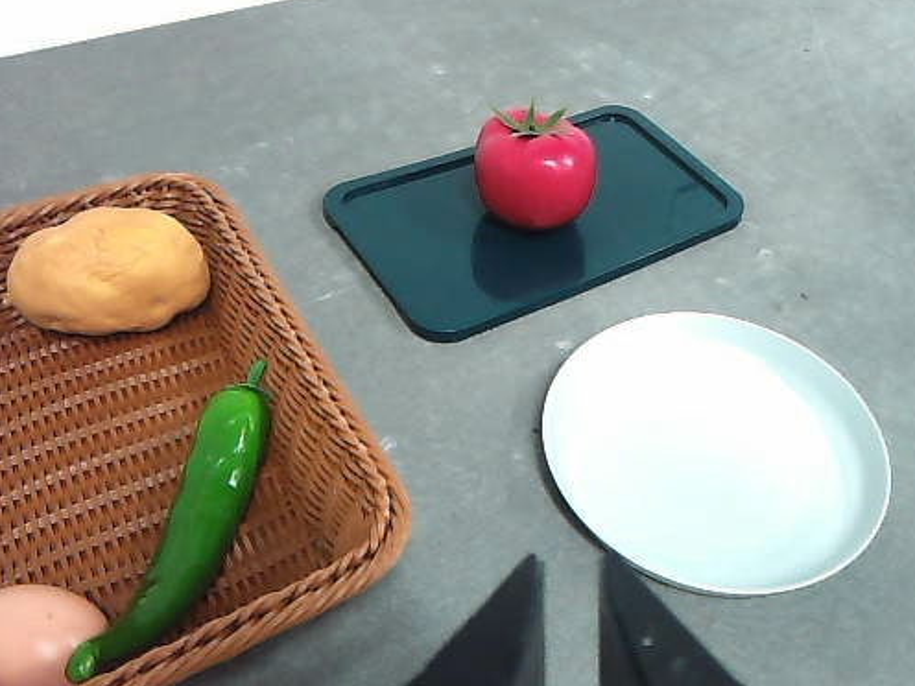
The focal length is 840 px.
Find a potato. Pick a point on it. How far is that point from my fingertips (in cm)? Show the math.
Where the fingertips would meet: at (579, 578), depth ~ 12.3 cm
Potato: at (107, 270), depth ~ 42.0 cm
Ahead = object depth - fingertip depth = 42.0 - 12.3 = 29.7 cm
Right of the fingertips ~ -23.3 cm
Down from the fingertips ~ -8.3 cm
Distance = sqrt(ahead**2 + right**2 + down**2) = sqrt(29.7**2 + (-23.3)**2 + (-8.3)**2) = 38.7 cm
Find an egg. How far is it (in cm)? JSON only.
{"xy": [24, 638], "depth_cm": 31.5}
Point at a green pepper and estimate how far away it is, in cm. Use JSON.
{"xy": [200, 515], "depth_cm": 36.7}
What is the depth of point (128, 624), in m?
0.326
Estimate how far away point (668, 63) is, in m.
0.753
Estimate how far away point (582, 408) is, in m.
0.470
